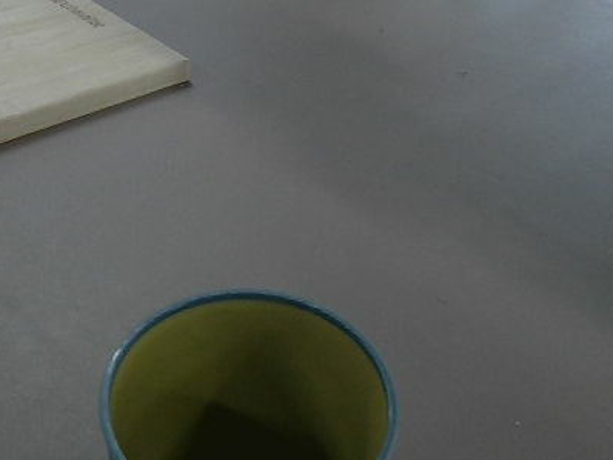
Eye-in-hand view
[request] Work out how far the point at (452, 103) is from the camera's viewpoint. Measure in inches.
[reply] 22.0 in
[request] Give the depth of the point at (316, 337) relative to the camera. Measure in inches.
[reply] 9.0 in
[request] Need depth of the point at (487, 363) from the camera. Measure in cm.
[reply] 34.7 cm
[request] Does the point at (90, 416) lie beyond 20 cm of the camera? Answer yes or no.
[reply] Yes
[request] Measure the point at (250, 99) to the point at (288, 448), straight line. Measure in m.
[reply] 0.324 m
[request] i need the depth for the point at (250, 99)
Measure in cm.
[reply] 53.0 cm
